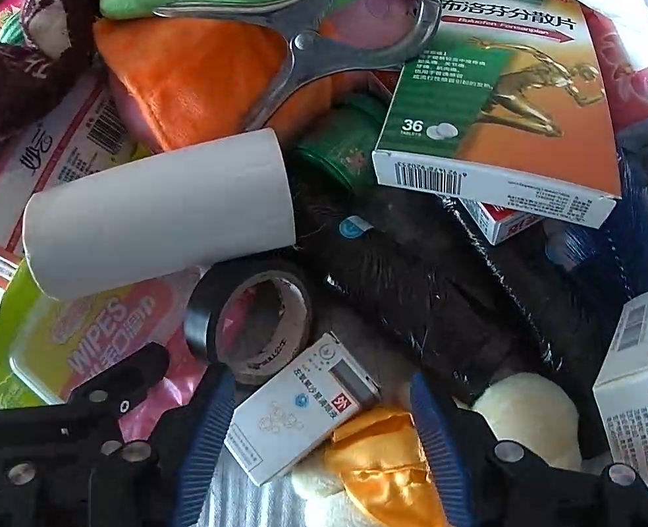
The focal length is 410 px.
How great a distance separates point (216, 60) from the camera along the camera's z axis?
0.477 ft

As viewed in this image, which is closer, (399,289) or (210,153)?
(210,153)

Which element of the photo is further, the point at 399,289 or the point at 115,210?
the point at 399,289

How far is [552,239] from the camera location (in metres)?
0.149

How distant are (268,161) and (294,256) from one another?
0.159 ft

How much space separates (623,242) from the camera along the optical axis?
14.5cm

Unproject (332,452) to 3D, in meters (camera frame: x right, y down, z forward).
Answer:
(0.003, 0.071, 0.141)

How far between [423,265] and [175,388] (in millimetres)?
118

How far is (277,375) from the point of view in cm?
14.9

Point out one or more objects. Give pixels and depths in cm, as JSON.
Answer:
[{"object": "small white box", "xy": [300, 411], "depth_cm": 14.3}, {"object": "metal clamp", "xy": [320, 42], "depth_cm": 14.1}, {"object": "cream plush toy", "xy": [386, 477], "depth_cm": 13.0}, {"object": "black brush", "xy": [452, 286], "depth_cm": 15.2}, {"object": "black tape roll", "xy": [254, 319], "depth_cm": 16.4}]

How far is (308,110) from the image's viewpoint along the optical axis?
0.578 ft

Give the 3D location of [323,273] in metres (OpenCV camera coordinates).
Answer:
(0.000, 0.004, 0.166)

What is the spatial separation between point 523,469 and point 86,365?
0.167 m

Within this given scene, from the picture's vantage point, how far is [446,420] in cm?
8.9

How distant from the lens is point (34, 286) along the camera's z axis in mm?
146

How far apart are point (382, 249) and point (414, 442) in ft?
0.250

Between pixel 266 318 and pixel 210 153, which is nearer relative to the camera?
pixel 210 153

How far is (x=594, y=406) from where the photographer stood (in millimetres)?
115
